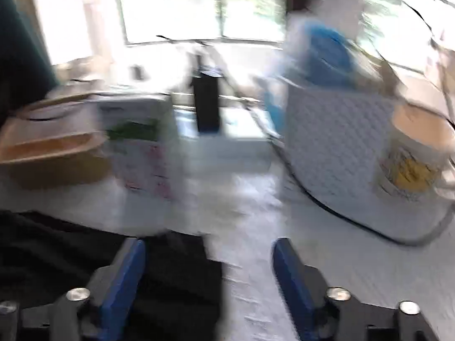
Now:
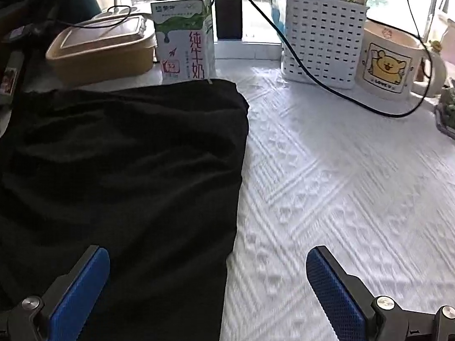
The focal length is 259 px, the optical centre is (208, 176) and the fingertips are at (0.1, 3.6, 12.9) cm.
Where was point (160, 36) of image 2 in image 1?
[112, 144]
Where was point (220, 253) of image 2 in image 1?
out of view
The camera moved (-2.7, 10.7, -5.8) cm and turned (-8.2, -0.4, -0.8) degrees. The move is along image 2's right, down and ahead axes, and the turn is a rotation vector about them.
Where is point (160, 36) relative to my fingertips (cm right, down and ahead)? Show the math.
Same point in image 1: (112, 144)
Lens distortion: too large to triangulate
Depth ≈ 27.3 cm
Right of the camera ≈ -5.8 cm
Down from the camera ≈ -16.8 cm
From the fingertips = (right, down, depth) - fingertips = (-5.8, -16.8, 27.3) - (0.1, 3.6, 12.9) = (-5.9, -20.4, 14.4) cm
Is that point where the fingertips would close? no
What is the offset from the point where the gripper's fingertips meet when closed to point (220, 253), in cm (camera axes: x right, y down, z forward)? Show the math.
Same point in image 1: out of view, so can't triangulate
Depth ≈ 15.2 cm
Right of the camera ≈ 0.7 cm
Down from the camera ≈ 4.7 cm
From the fingertips = (right, down, depth) - fingertips = (0.7, 4.7, 15.2) - (0.1, 3.6, 12.9) = (0.6, 1.1, 2.3) cm
Is that point where the fingertips would close? no
